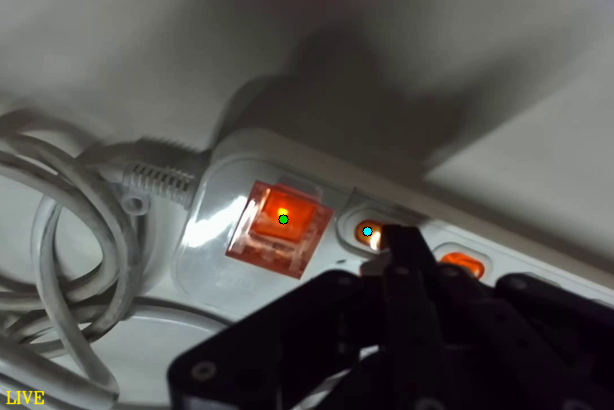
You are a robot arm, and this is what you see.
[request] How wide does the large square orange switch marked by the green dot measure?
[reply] My estimate is 3.3 centimetres.
